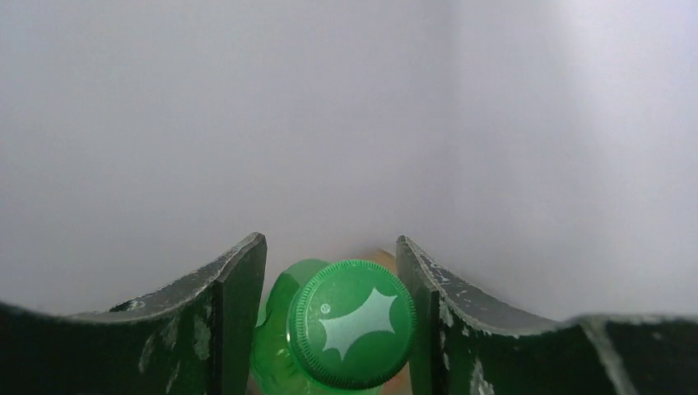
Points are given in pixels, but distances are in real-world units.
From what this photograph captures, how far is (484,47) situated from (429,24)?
13.3cm

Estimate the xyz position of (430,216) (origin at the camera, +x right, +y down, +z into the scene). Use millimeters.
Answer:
(230, 45, 988)

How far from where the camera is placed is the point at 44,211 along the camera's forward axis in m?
0.50

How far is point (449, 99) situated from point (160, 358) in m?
0.90

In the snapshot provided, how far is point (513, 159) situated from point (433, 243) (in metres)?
0.34

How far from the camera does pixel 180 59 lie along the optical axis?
54.7 centimetres

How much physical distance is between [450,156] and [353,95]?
1.171 ft

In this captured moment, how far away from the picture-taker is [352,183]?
80.3 centimetres

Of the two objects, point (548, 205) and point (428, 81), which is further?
point (428, 81)

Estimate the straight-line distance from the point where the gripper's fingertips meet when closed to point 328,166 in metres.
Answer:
0.61

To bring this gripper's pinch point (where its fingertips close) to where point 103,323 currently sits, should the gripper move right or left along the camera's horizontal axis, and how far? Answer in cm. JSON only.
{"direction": "left", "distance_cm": 2.7}

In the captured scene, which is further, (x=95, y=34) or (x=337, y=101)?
(x=337, y=101)

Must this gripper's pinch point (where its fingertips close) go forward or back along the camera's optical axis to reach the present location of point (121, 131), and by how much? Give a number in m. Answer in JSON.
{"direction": "forward", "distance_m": 0.378}

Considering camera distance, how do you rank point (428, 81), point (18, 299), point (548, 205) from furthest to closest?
point (428, 81), point (548, 205), point (18, 299)

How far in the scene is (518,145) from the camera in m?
0.79

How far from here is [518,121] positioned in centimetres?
77.0

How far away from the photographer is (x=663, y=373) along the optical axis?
1.21 inches

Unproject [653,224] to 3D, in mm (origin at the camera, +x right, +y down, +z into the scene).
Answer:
(544, 44, 626)

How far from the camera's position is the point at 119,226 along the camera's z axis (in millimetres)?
561

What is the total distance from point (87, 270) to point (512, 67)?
87.1 cm

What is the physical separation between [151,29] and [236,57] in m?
0.13

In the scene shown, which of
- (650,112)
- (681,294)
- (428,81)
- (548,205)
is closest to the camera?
(650,112)

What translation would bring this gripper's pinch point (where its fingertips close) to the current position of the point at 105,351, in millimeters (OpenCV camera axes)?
(-28, 4, -99)

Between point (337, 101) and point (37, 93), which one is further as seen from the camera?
point (337, 101)

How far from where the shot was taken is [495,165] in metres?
0.85

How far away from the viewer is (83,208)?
527 mm

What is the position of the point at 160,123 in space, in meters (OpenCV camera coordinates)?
(-0.295, -0.119, 0.554)
